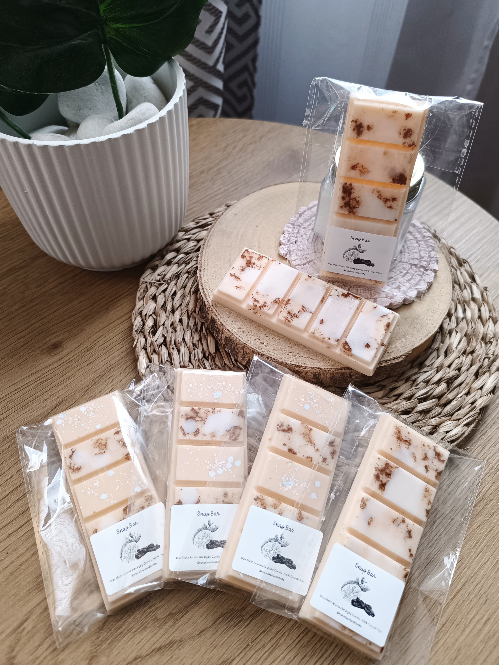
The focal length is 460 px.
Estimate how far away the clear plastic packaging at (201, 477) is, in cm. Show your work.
Edges: (214, 370), (199, 584)
Real span: about 12.9 cm
Span in the image = sqrt((214 - 199)^2 + (584 - 370)^2) = 215 px
Distance = focal length * real span / span in the image = 460 * 12.9 / 215 = 27.6 cm
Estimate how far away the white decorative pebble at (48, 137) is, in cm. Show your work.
Edges: (31, 137), (69, 138)
Real span: about 2.6 cm
Span in the image = sqrt((69 - 31)^2 + (138 - 137)^2) = 38 px
Distance = focal length * real span / span in the image = 460 * 2.6 / 38 = 31.5 cm
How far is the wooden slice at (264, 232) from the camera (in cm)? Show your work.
Edges: (197, 280), (451, 280)
Real span: about 20.3 cm
Span in the image = 451 - 197 = 254 px
Distance = focal length * real span / span in the image = 460 * 20.3 / 254 = 36.8 cm
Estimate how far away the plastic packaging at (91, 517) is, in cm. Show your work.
Edges: (77, 406), (116, 609)
Real span: about 12.6 cm
Span in the image = sqrt((116 - 77)^2 + (609 - 406)^2) = 207 px
Distance = focal length * real span / span in the image = 460 * 12.6 / 207 = 28.0 cm
